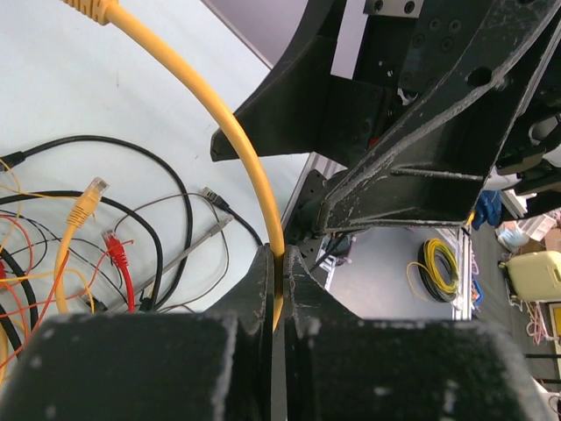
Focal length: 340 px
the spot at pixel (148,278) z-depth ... 0.391 metres.
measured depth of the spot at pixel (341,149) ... 0.212 metres.
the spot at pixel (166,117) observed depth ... 0.477 metres.
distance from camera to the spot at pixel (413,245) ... 0.772 metres.
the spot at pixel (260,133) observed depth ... 0.188 metres.
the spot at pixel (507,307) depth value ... 2.794 metres.
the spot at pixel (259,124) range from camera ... 0.185 metres.
